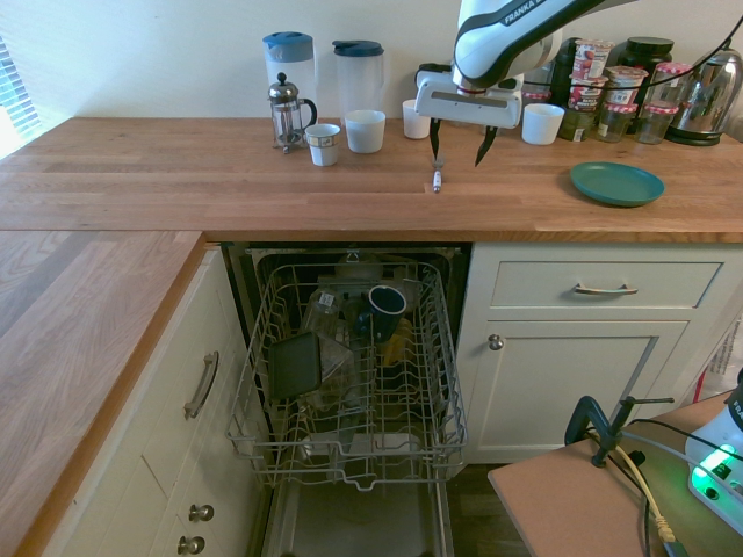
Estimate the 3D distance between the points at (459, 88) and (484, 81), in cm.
16.6
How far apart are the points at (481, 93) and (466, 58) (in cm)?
17.4
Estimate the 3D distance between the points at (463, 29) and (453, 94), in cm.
19.2
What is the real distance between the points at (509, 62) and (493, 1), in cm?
13.6
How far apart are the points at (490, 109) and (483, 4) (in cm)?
18.7
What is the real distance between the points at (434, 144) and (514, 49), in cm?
32.7
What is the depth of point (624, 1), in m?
0.55
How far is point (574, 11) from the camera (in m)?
0.56
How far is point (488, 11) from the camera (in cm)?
72.3
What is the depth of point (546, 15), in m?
0.58
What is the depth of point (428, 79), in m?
0.85
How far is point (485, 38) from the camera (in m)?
0.64
